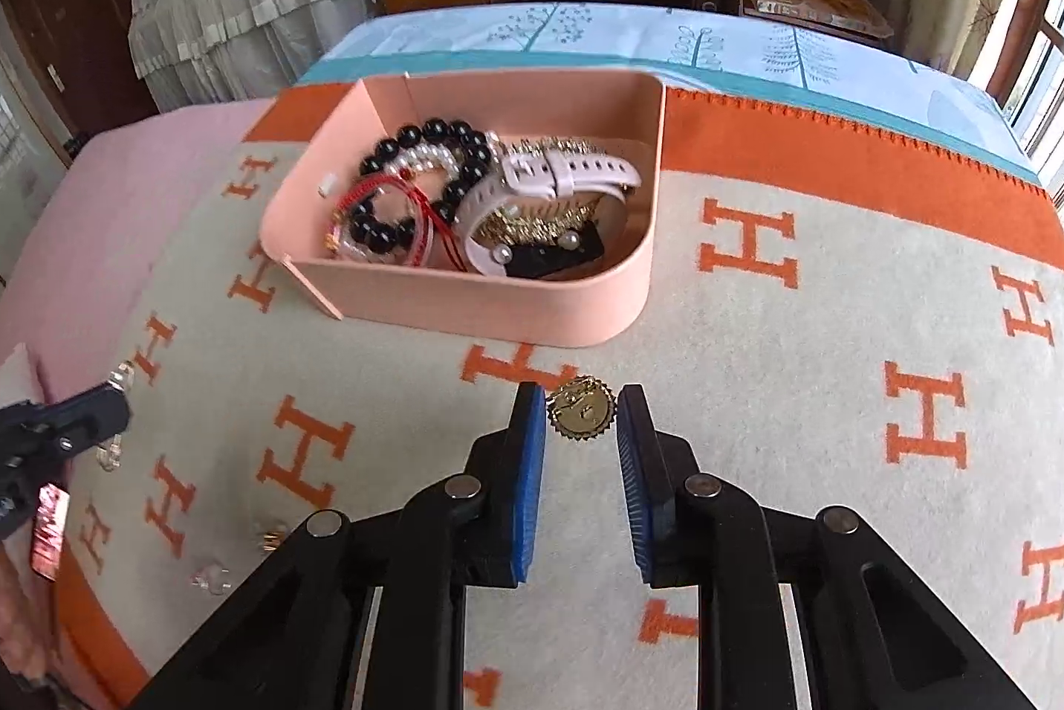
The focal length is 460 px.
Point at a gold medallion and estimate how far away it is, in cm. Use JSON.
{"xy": [580, 407], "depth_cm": 12.5}
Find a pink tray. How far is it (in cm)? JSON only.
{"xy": [614, 108], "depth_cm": 22.3}
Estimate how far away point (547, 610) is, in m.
0.127
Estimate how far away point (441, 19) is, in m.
0.374
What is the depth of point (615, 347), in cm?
17.7
